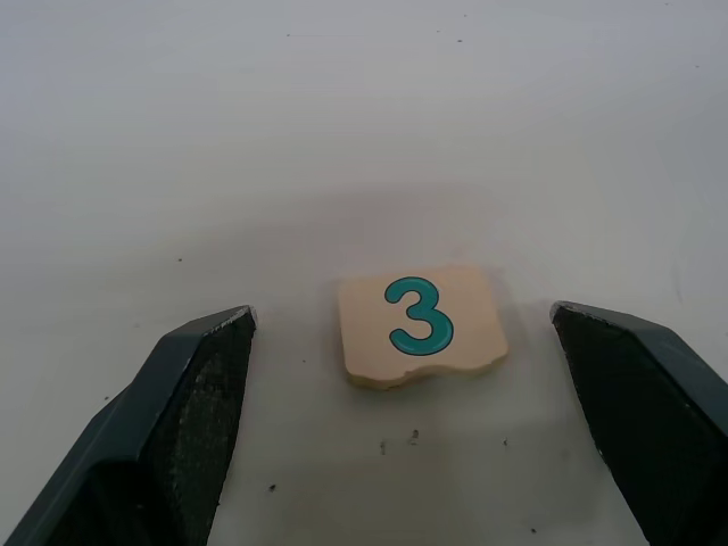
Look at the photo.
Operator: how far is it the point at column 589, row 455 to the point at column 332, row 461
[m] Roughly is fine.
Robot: 0.05 m
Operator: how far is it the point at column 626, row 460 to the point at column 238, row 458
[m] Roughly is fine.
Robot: 0.07 m
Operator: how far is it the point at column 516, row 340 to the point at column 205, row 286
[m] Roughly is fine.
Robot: 0.07 m
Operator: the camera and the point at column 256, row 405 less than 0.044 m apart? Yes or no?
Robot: no
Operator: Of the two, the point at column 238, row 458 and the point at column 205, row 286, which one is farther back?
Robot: the point at column 205, row 286
